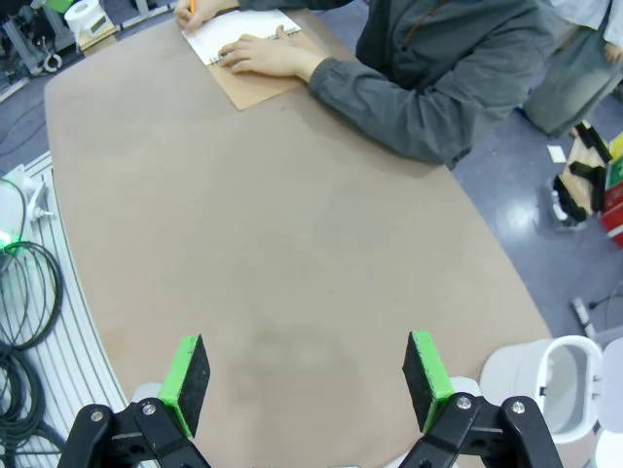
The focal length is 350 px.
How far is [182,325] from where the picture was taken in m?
0.437

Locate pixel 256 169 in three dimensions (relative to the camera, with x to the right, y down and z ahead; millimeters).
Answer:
(-82, -112, 516)

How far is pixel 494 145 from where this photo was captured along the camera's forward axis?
168.1 cm

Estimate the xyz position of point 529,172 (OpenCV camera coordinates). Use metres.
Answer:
(1.193, -0.394, 1.653)

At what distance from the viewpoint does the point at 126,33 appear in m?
1.686

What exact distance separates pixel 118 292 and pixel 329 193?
1.104ft

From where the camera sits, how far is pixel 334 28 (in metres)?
1.808

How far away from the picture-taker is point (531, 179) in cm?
163.6

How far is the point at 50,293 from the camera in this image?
563 millimetres

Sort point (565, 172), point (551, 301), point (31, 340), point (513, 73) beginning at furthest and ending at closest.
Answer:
1. point (565, 172)
2. point (551, 301)
3. point (31, 340)
4. point (513, 73)

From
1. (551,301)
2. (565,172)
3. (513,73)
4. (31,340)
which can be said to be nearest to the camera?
(513,73)

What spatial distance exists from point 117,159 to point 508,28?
2.135ft

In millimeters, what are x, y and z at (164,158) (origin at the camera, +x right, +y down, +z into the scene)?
(-230, -134, 512)

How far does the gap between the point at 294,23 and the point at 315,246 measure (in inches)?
18.86

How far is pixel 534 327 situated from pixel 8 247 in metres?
1.006

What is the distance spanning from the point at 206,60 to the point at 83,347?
1.903 ft

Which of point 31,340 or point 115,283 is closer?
point 115,283

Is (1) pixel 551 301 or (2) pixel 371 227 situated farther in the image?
(1) pixel 551 301

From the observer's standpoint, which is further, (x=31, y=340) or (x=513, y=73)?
(x=31, y=340)

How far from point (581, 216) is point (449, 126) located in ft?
5.139

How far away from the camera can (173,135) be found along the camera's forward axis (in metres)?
0.527

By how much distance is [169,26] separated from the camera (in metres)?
0.617

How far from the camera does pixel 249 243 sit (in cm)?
47.9
